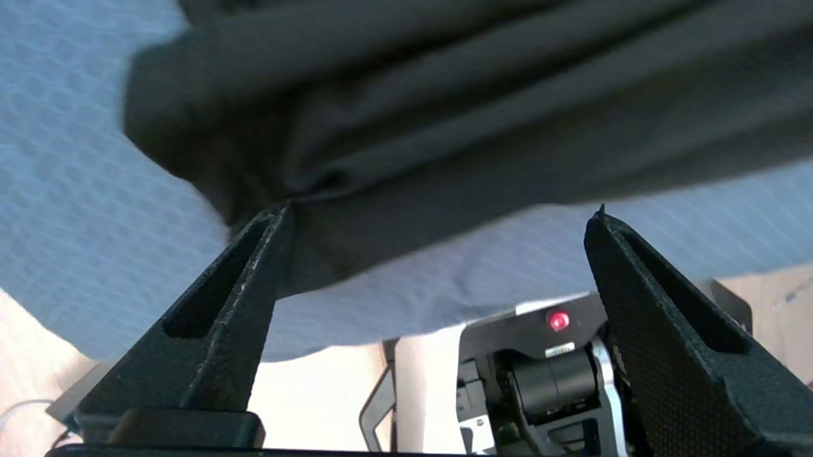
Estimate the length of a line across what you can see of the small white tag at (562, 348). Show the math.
Real span ≈ 4.1 cm
Opposite edges: (544, 354), (574, 345)
Span in pixels = √((574 - 544)² + (354 - 345)²) = 31 px
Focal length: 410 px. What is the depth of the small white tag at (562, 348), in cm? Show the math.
Distance from the camera = focal length × real span / span in pixels = 410 × 4.1 / 31 = 54.2 cm
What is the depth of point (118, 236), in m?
0.148
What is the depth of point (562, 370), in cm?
59.5
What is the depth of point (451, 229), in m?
0.140
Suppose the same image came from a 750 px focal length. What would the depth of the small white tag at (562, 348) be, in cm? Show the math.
Distance from the camera = focal length × real span / span in pixels = 750 × 4.1 / 31 = 99.2 cm
